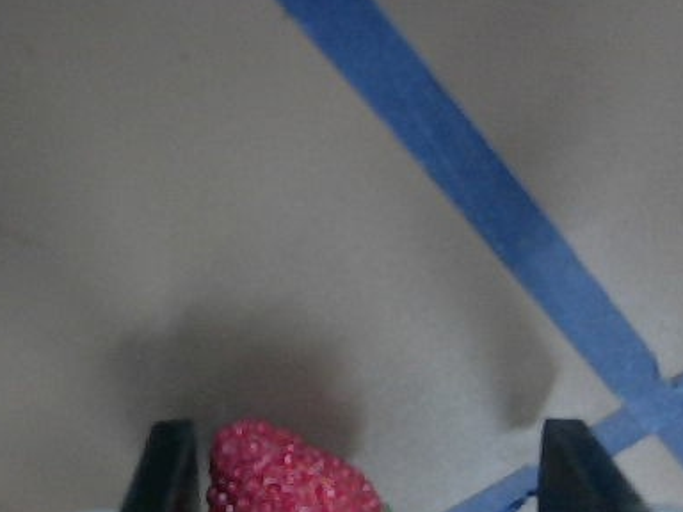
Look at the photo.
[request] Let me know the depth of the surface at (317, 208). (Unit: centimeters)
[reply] The camera is 12.7 centimeters from the surface at (317, 208).
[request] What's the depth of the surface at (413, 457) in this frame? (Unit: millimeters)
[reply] 156 millimeters from the camera.
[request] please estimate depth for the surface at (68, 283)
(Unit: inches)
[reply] 5.1 inches, roughly.
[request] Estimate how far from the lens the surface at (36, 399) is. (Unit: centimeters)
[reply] Looks like 14.1 centimeters.
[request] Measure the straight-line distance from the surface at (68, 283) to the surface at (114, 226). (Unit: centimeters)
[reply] Approximately 1.3 centimeters.
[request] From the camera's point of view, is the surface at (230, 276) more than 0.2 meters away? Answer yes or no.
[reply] No
